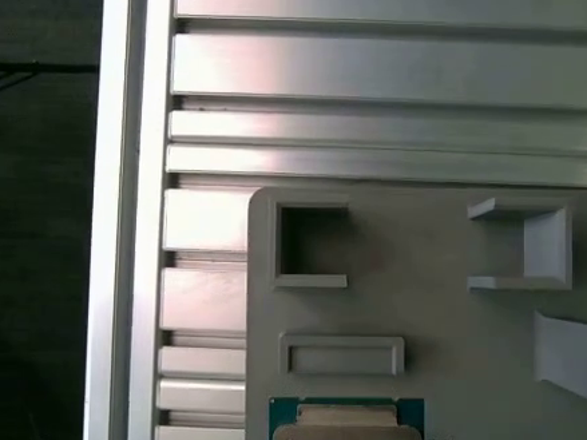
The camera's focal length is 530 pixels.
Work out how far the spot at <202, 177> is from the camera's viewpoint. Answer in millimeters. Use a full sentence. Measured from the camera, the spot at <202, 177> is 276 mm away.
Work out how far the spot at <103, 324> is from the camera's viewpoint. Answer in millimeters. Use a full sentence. Measured from the camera, the spot at <103, 324> is 269 mm away.
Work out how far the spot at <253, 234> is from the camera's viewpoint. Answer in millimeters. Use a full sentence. Measured from the camera, the spot at <253, 234> is 263 mm away.
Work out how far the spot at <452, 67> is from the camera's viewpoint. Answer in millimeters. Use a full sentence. Measured from the camera, the spot at <452, 67> is 271 mm away.
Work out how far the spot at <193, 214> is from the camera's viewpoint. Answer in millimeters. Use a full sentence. Measured from the camera, the spot at <193, 214> is 272 mm away.
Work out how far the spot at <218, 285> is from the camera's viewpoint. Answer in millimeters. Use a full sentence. Measured from the camera, the spot at <218, 285> is 268 mm away.
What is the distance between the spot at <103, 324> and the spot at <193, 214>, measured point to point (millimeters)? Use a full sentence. As the crow flies, the spot at <103, 324> to the spot at <193, 214> is 72 mm.
